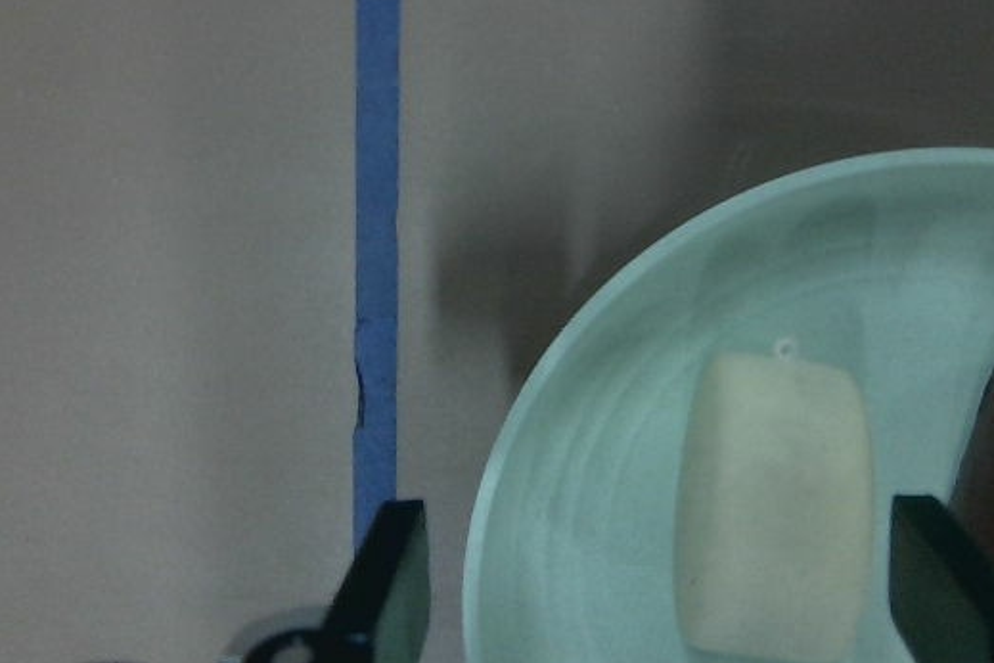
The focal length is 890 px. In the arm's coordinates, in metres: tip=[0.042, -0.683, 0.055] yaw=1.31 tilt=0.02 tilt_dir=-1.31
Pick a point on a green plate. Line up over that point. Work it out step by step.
Green plate: pixel (914, 267)
Spot straight below the gripper: (642, 438)
Gap right in the image ≈ 0.061 m
Gap up in the image ≈ 0.039 m
Image right, in the arm's axes = (cos(yaw), sin(yaw)) = (cos(1.31), sin(1.31)) = (0.258, 0.966)
Image up, in the arm's axes = (-sin(yaw), cos(yaw)) = (-0.966, 0.258)
Move = gap right * image right + gap up * image up = 0.061 * (0.258, 0.966) + 0.039 * (-0.966, 0.258) = (-0.022, 0.069) m
Target = tip + move = (0.042, -0.683) + (-0.022, 0.069) = (0.020, -0.614) m
Distance to move = sqrt((-0.022)^2 + 0.069^2) = 0.072 m
Lined up already (within 0.02 m)? 0.072 >= 0.02, so no
